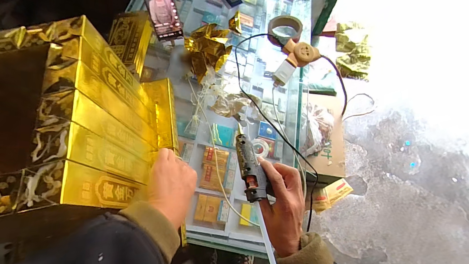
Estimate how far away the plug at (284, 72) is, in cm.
53.3
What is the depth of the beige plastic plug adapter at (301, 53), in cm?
54.7
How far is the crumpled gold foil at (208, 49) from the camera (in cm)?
57.8
